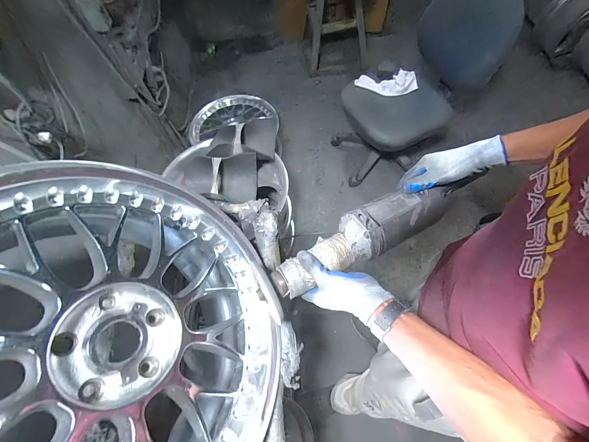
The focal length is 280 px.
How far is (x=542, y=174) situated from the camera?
27.3cm

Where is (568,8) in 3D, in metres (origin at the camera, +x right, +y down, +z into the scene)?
(1.444, -1.120, 1.422)

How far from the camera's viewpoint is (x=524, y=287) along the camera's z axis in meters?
0.260

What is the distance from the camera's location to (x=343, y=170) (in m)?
1.501

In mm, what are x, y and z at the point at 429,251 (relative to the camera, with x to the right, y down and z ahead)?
(645, 146, 1304)

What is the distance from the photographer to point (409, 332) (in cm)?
35.8

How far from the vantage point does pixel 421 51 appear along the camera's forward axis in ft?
3.905

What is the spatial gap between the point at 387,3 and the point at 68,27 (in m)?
1.687

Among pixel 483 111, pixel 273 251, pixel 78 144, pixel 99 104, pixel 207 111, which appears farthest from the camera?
pixel 483 111

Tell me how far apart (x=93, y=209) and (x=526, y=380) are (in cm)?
55.8

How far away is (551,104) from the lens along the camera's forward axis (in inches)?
67.07

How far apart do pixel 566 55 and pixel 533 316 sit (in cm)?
214.8

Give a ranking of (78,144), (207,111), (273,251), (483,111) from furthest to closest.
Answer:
(483,111), (207,111), (78,144), (273,251)

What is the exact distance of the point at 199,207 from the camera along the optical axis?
0.498 m

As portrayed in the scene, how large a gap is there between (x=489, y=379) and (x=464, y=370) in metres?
0.025

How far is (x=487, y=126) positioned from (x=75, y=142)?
2.228 m

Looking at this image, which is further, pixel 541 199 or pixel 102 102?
pixel 102 102

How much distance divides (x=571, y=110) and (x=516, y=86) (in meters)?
0.386

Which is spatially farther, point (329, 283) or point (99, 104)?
point (99, 104)

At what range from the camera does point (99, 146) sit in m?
1.055

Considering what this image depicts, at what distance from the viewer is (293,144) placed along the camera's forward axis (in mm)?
1588

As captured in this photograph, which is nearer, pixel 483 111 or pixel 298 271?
pixel 298 271

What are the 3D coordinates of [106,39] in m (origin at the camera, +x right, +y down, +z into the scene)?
(-0.632, -0.610, 0.941)
